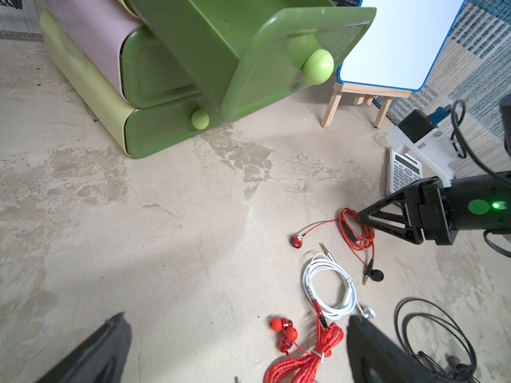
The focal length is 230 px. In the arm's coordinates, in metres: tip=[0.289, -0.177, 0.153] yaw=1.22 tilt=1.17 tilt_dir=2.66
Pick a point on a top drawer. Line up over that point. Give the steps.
Top drawer: pixel (232, 50)
Spot straight below the gripper: (192, 361)
Gap right in the image ≈ -0.022 m, after correcting for the viewing angle (in raw pixels, the point is right of the landing spot)
Gap up in the image ≈ 0.112 m
Image right, in the arm's axes = (cos(yaw), sin(yaw)) = (cos(1.22), sin(1.22)) = (0.344, 0.939)
Image up, in the arm's axes = (-sin(yaw), cos(yaw)) = (-0.939, 0.344)
Move = gap right · image right + gap up · image up = -0.022 · (0.344, 0.939) + 0.112 · (-0.939, 0.344) = (-0.113, 0.018) m
New position = tip + move = (0.289, -0.177) + (-0.113, 0.018) = (0.176, -0.159) m
Distance to move = √((-0.113)² + 0.018²) = 0.114 m
Lined up to begin with (within 0.02 m)? 0.114 ≥ 0.02, so no
